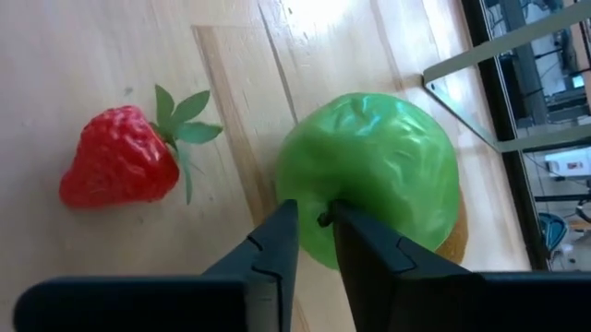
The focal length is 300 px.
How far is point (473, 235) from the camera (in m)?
0.296
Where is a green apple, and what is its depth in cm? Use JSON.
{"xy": [366, 155], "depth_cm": 9.8}
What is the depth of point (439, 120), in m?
0.287
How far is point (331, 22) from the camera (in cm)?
20.0
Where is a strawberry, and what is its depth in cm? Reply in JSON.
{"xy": [124, 170], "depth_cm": 8.5}
